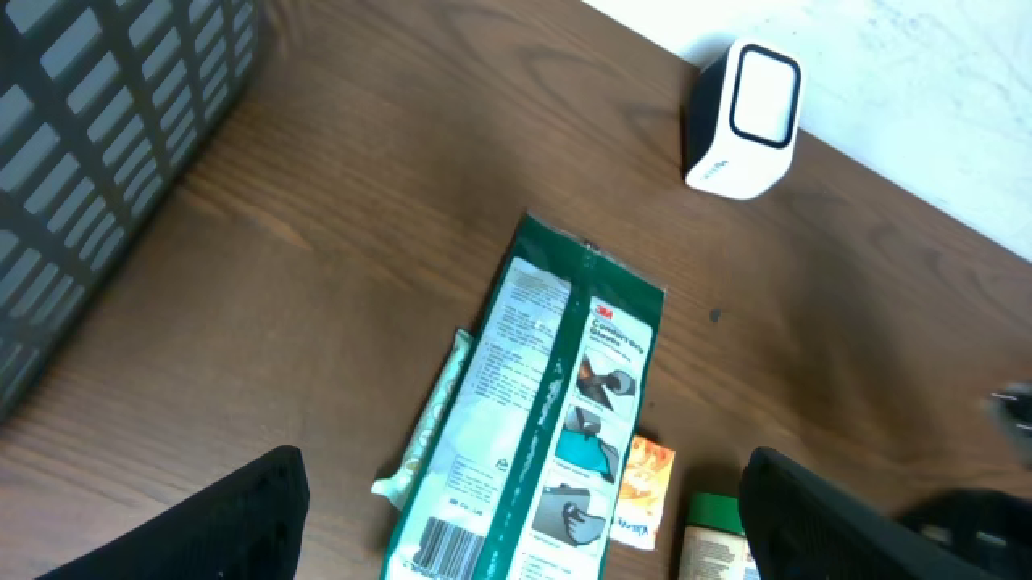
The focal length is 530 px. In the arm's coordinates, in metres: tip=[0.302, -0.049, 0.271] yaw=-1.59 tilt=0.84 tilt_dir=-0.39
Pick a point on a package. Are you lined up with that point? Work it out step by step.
Package: at (507, 516)
Spot straight below the gripper: (356, 460)
Offset right in the picture ≈ 0.089 m
Offset up in the picture ≈ -0.032 m
Picture right, in the arm's axes = (cos(yaw), sin(yaw)) = (cos(-1.59), sin(-1.59)) = (-0.019, -1.000)
Picture up, in the arm's axes = (-sin(yaw), cos(yaw)) = (1.000, -0.019)
Move = offset right × picture right + offset up × picture up = 0.089 × (-0.019, -1.000) + (-0.032) × (1.000, -0.019) = (-0.034, -0.088) m
Goal = tip + move = (0.302, -0.049) + (-0.034, -0.088) = (0.268, -0.137) m
Length of the move = √((-0.034)² + (-0.088)²) = 0.094 m
Lined up (within 0.02 m)? 0.094 ≥ 0.02, so no
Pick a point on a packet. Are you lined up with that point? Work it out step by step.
Packet: at (392, 488)
Spot straight below the gripper: (356, 460)
Offset right in the picture ≈ 0.023 m
Offset up in the picture ≈ -0.018 m
Picture right, in the arm's axes = (cos(yaw), sin(yaw)) = (cos(-1.59), sin(-1.59)) = (-0.019, -1.000)
Picture up, in the arm's axes = (-sin(yaw), cos(yaw)) = (1.000, -0.019)
Move = offset right × picture right + offset up × picture up = 0.023 × (-0.019, -1.000) + (-0.018) × (1.000, -0.019) = (-0.018, -0.023) m
Goal = tip + move = (0.302, -0.049) + (-0.018, -0.023) = (0.284, -0.072) m
Length of the move = √((-0.018)² + (-0.023)²) = 0.029 m
Lined up (within 0.02 m)? 0.029 ≥ 0.02, so no
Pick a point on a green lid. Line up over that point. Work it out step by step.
Green lid: at (715, 508)
Spot straight below the gripper: (356, 460)
Offset right in the picture ≈ 0.250 m
Offset up in the picture ≈ -0.033 m
Picture right, in the arm's axes = (cos(yaw), sin(yaw)) = (cos(-1.59), sin(-1.59)) = (-0.019, -1.000)
Picture up, in the arm's axes = (-sin(yaw), cos(yaw)) = (1.000, -0.019)
Move = offset right × picture right + offset up × picture up = 0.250 × (-0.019, -1.000) + (-0.033) × (1.000, -0.019) = (-0.038, -0.249) m
Goal = tip + move = (0.302, -0.049) + (-0.038, -0.249) = (0.264, -0.298) m
Length of the move = √((-0.038)² + (-0.249)²) = 0.252 m
Already lined up (within 0.02 m)? 0.252 ≥ 0.02, so no
